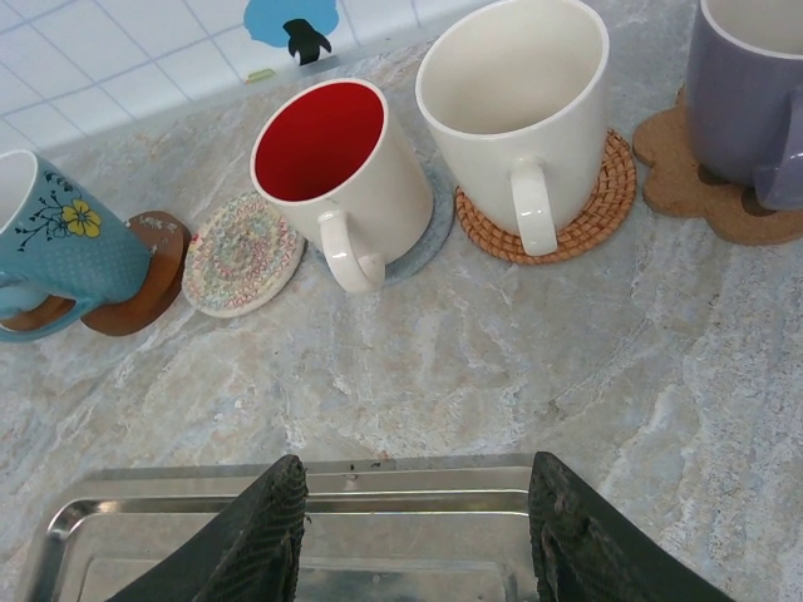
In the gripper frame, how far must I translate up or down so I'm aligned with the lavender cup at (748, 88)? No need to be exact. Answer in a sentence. The up/down move of the end effector in its own frame that lines it up with the lavender cup at (748, 88) is 6 centimeters up.
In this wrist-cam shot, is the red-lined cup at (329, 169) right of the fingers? no
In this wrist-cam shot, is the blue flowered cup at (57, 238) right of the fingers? no
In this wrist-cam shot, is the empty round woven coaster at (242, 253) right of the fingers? no
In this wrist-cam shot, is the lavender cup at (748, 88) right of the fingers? yes
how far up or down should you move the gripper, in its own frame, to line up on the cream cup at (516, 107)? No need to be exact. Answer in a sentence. The up/down move of the end effector in its own frame that lines it up with the cream cup at (516, 107) is 5 centimeters up.
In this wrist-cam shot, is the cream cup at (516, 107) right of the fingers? yes
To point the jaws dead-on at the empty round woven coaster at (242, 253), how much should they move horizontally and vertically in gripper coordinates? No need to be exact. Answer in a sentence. Aligning the claw with the empty round woven coaster at (242, 253) in the gripper's own frame takes 13 centimeters left and 5 centimeters down.
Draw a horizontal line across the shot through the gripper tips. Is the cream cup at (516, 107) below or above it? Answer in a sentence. The cream cup at (516, 107) appears above the gripper tips in the shot.
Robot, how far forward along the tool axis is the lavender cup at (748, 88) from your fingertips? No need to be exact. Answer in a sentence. Measured along the approach axis, the fingertips are short of the lavender cup at (748, 88) by 15 centimeters.
